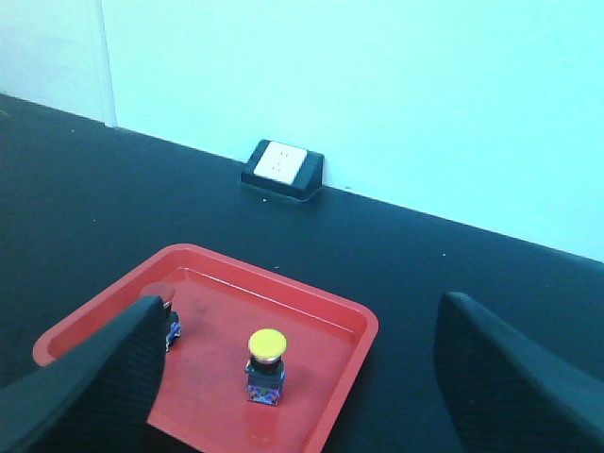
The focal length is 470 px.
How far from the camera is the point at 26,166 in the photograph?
95.1 centimetres

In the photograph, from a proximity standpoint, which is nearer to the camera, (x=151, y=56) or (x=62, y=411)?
(x=62, y=411)

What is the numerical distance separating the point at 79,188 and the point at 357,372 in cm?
64.8

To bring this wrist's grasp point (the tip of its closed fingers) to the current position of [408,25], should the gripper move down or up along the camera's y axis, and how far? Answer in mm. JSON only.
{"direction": "up", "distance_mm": 336}

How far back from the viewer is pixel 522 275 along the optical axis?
75.5 cm

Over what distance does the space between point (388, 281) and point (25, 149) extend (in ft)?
2.712

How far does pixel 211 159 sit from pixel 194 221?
10.57 inches

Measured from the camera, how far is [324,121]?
36.26 inches

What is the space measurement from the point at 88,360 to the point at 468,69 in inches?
31.08

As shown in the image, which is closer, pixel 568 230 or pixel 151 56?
pixel 568 230

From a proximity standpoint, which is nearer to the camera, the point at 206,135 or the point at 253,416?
the point at 253,416

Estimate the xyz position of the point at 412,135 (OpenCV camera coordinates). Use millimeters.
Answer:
(203, -139, 854)

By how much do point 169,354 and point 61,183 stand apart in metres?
0.514

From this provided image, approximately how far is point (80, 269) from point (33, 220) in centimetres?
17.8

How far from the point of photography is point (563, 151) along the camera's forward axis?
0.758 meters

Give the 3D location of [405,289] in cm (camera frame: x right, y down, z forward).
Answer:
(15.5, 11.5, 69.8)

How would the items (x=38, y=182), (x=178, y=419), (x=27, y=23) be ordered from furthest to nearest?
(x=27, y=23) > (x=38, y=182) > (x=178, y=419)

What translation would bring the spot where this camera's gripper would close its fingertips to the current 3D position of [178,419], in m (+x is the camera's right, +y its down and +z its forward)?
(-0.124, 0.181, 0.359)

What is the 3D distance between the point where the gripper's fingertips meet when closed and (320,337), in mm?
494

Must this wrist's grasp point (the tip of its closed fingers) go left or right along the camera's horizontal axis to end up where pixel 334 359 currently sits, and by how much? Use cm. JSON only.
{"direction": "right", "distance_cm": 4.0}

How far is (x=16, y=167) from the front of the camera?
3.108 feet

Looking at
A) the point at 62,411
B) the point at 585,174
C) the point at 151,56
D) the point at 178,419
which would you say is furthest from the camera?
the point at 151,56

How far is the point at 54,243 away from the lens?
2.400 ft

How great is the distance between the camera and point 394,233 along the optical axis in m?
0.833

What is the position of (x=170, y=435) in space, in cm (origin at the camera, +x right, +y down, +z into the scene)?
(-12.7, 21.9, 46.1)

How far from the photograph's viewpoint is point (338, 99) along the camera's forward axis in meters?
0.888

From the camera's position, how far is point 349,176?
0.950 metres
